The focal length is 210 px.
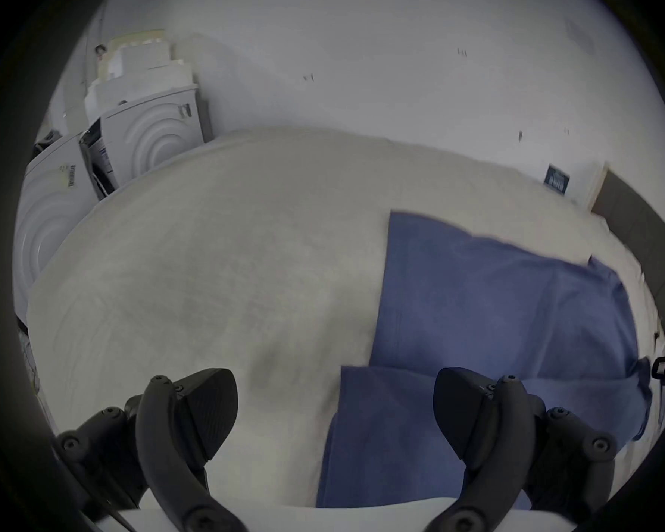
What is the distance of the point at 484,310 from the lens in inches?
7.00

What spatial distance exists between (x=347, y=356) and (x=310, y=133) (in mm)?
834

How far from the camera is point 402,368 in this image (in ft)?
0.480

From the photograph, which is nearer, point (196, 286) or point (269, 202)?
point (196, 286)

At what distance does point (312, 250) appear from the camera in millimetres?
237

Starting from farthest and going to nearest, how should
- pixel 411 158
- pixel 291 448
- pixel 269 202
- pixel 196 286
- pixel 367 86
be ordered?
pixel 367 86, pixel 411 158, pixel 269 202, pixel 196 286, pixel 291 448

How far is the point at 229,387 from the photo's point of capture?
83mm

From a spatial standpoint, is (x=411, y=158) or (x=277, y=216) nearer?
(x=277, y=216)

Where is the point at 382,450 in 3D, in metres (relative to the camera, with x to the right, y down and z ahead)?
(0.034, 0.125, 0.104)

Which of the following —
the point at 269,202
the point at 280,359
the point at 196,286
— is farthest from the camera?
the point at 269,202

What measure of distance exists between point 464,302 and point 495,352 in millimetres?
60

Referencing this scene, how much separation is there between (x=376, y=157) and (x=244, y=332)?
50.7 cm

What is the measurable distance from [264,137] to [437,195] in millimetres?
682

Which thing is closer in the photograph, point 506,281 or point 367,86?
point 506,281

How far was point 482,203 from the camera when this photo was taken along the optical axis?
347 mm

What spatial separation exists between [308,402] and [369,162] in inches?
19.09

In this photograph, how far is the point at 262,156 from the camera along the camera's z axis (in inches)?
19.54

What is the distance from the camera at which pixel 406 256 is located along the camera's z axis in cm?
22.7

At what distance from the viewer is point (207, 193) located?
0.351 metres

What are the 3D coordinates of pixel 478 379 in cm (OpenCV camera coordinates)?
(6.1, 4.7, 6.6)

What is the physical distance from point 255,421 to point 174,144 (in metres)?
1.152

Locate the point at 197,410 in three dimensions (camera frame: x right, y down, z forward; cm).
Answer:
(-4.8, 5.1, 5.3)

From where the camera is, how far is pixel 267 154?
506mm
